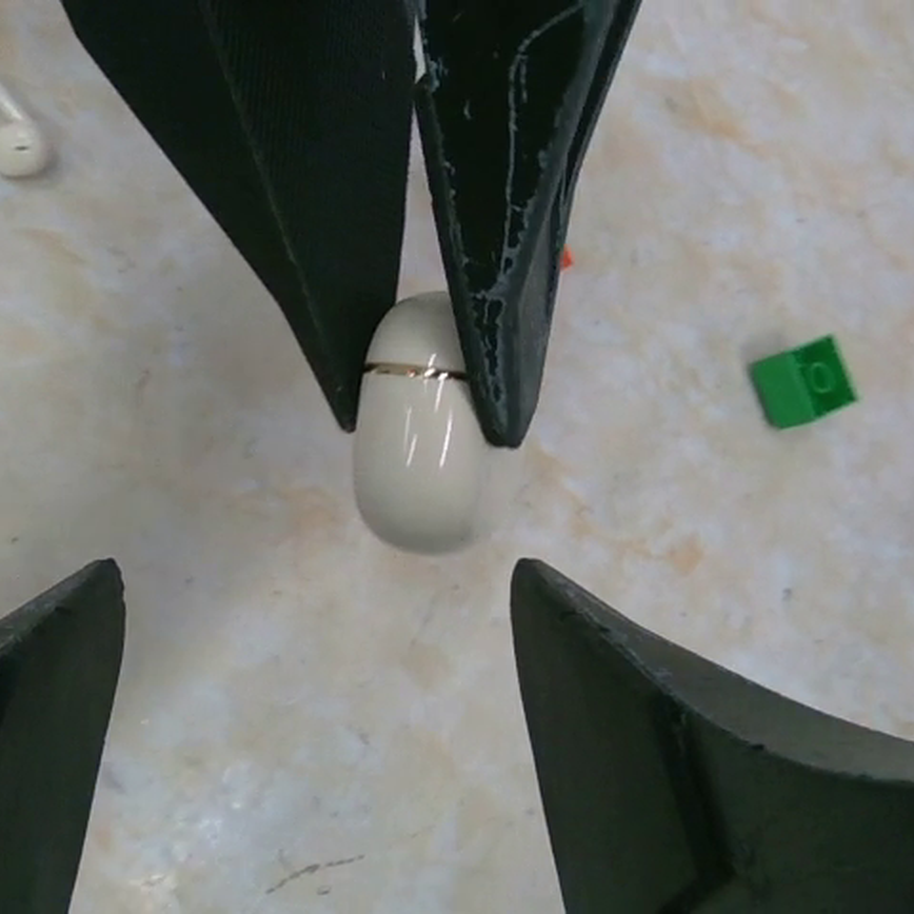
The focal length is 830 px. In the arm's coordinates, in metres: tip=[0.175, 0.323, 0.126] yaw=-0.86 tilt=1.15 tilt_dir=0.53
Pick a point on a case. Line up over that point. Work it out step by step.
Case: at (416, 457)
Going straight down, the gripper lands at: (182, 612)
Error right in the picture ≈ 0.005 m
Error up in the picture ≈ 0.015 m
Picture right, in the arm's axes = (cos(yaw), sin(yaw)) = (cos(-0.86), sin(-0.86)) = (0.652, -0.758)
Picture up, in the arm's axes = (-sin(yaw), cos(yaw)) = (0.758, 0.652)
Move = error right * picture right + error up * picture up = 0.005 * (0.652, -0.758) + 0.015 * (0.758, 0.652) = (0.015, 0.006) m
New position = tip + move = (0.175, 0.323) + (0.015, 0.006) = (0.190, 0.329) m
Length of the move = sqrt(0.015^2 + 0.006^2) = 0.016 m
Lined up already (within 0.02 m)? 0.016 < 0.02, so yes
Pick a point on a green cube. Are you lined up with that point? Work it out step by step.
Green cube: at (802, 379)
Going straight down, the gripper lands at: (182, 612)
Error right in the picture ≈ 0.250 m
Error up in the picture ≈ 0.102 m
Picture right, in the arm's axes = (cos(yaw), sin(yaw)) = (cos(-0.86), sin(-0.86)) = (0.652, -0.758)
Picture up, in the arm's axes = (-sin(yaw), cos(yaw)) = (0.758, 0.652)
Move = error right * picture right + error up * picture up = 0.250 * (0.652, -0.758) + 0.102 * (0.758, 0.652) = (0.240, -0.123) m
New position = tip + move = (0.175, 0.323) + (0.240, -0.123) = (0.415, 0.200) m
Length of the move = sqrt(0.240^2 + (-0.123)^2) = 0.270 m
Lined up (within 0.02 m)? 0.270 >= 0.02, so no
